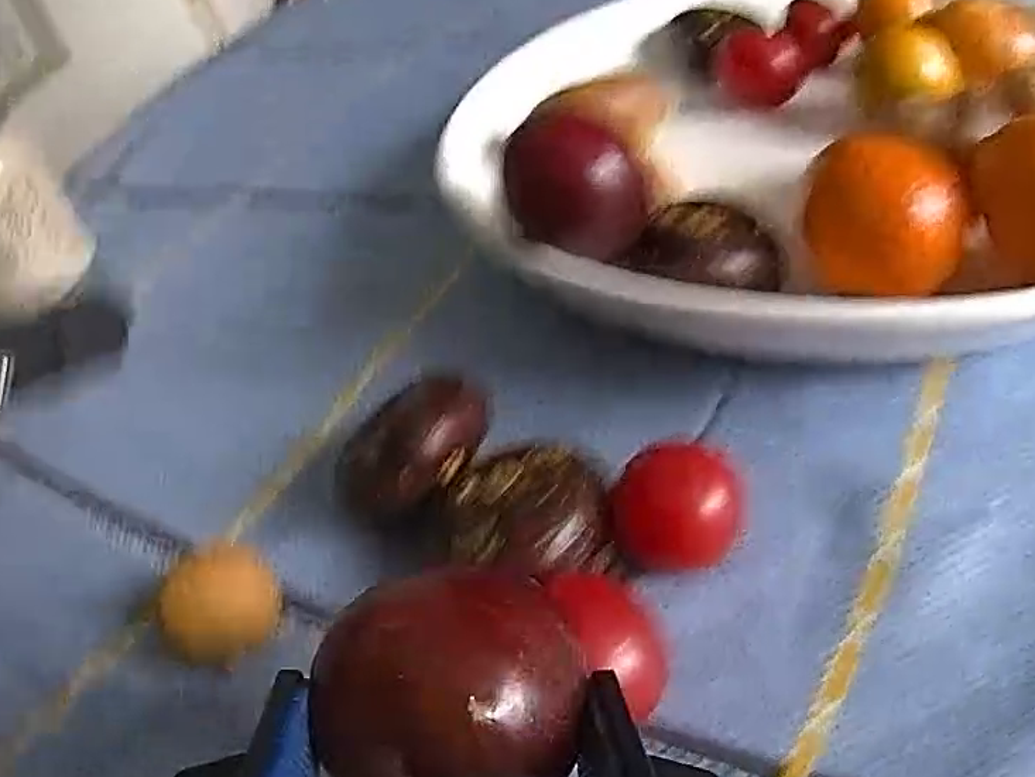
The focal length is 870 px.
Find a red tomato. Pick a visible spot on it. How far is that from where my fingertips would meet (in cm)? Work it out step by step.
Where the fingertips would meet: at (458, 716), depth ≈ 12.9 cm
Red tomato: at (675, 503), depth ≈ 17.0 cm
Ahead = object depth - fingertip depth = 17.0 - 12.9 = 4.1 cm
Right of the fingertips ≈ 4.4 cm
Down from the fingertips ≈ -3.1 cm
Total distance = √(ahead² + right² + down²) = √(4.1² + 4.4² + (-3.1)²) = 6.8 cm
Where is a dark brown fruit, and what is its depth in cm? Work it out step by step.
Location: (448, 683)
Edges: (309, 701), (581, 701)
Apparent size = 581 - 309 = 272 px
Real size ≈ 3.7 cm
Distance from the camera = focal length · real size / apparent size = 870 · 3.7 / 272 = 11.8 cm
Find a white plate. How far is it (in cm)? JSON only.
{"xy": [715, 147], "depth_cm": 28.5}
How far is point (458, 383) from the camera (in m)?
0.205
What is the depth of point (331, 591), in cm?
20.9
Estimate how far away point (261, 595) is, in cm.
19.4
